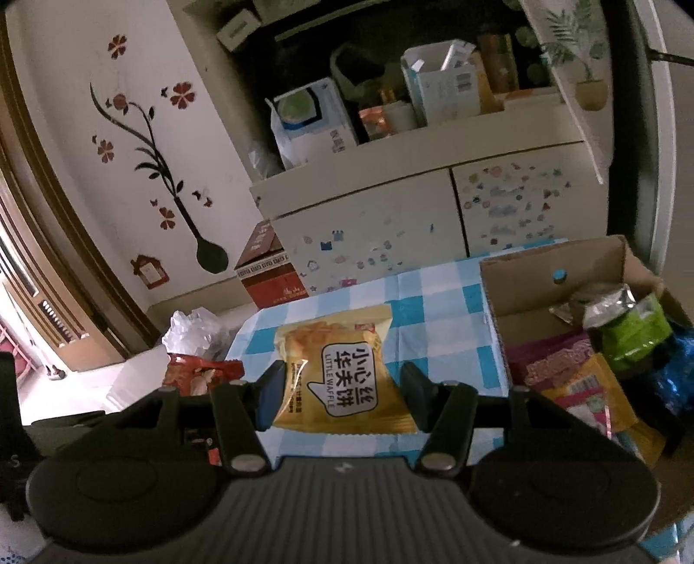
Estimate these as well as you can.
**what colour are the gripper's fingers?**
black

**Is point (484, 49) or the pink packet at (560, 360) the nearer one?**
pink packet at (560, 360)

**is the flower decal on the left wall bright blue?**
no, its flowers are dark red and its stem is dark.

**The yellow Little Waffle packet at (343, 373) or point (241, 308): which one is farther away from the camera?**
point (241, 308)

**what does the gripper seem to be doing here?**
it seems to be moving snack packets between the table and an open box.

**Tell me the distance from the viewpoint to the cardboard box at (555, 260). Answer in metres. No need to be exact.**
0.29

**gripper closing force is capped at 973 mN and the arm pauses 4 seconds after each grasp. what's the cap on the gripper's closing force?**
the closing force is capped at 973 mN.

